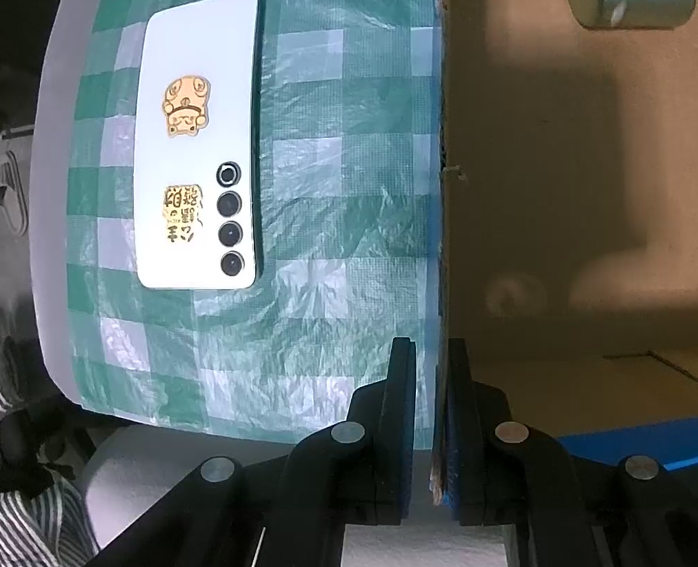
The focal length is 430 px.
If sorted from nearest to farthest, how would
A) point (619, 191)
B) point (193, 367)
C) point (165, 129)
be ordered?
point (619, 191), point (165, 129), point (193, 367)

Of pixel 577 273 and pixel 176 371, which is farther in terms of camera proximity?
pixel 176 371

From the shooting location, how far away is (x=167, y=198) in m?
0.21

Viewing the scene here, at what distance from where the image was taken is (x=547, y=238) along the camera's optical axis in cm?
19.0

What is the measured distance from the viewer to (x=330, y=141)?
200 mm

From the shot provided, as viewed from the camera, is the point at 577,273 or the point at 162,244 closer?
the point at 577,273

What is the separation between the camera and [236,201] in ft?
0.67

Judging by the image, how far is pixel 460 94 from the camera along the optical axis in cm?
18.5

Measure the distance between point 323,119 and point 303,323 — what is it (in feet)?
0.34

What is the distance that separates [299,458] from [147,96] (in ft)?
0.71

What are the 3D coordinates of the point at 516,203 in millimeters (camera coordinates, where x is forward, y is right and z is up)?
(190, 80, 38)

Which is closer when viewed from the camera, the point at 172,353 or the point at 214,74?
the point at 214,74

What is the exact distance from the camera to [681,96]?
0.543 feet

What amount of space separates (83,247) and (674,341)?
1.181ft

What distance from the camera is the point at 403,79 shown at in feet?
0.63

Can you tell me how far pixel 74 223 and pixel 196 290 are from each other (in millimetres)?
102

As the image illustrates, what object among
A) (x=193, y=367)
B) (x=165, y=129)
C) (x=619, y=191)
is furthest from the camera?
(x=193, y=367)

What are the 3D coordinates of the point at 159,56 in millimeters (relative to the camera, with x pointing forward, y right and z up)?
(201, -115, 124)

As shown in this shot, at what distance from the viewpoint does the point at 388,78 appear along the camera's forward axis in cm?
19.2

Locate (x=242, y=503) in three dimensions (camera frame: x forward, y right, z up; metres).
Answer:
(0.072, -0.022, -0.042)

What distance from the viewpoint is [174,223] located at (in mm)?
212

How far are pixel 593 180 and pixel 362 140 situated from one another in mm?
119

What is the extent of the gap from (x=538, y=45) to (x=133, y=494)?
35.40 inches
